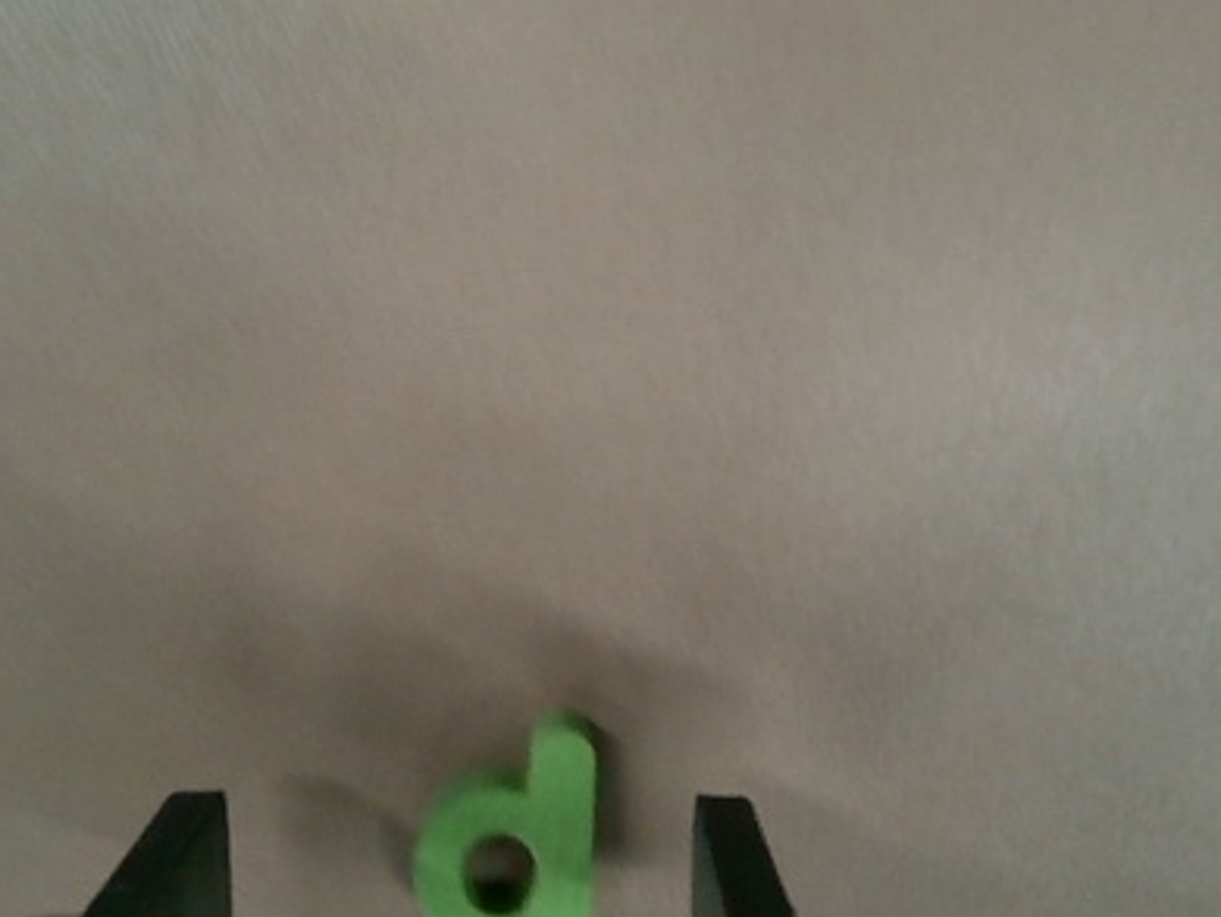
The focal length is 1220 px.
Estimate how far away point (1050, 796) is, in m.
0.168
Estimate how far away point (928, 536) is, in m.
0.163
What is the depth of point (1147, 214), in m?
0.157
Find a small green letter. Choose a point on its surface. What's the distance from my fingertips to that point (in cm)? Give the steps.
Where the fingertips would meet: pixel (456, 894), depth ≈ 16.4 cm
Small green letter: pixel (505, 846), depth ≈ 16.9 cm
Forward = object depth - fingertip depth = 16.9 - 16.4 = 0.5 cm
Right of the fingertips ≈ 0.7 cm
Down from the fingertips ≈ -0.5 cm
Straight-line distance = √(forward² + right² + down²) = √(0.5² + 0.7² + (-0.5)²) = 1.0 cm
